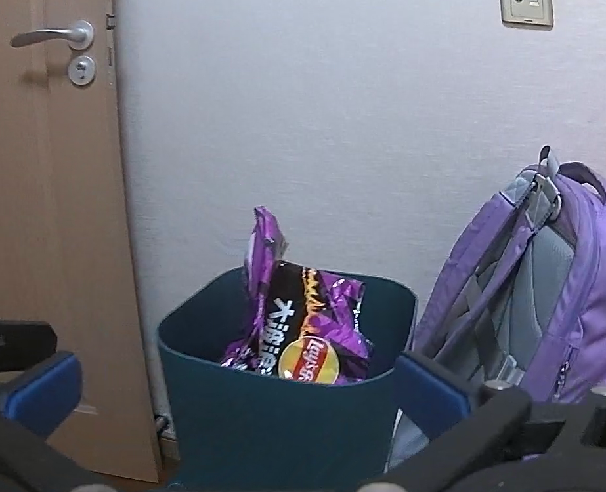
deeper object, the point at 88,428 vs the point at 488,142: point at 88,428
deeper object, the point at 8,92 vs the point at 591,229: point at 8,92
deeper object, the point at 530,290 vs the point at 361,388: point at 530,290
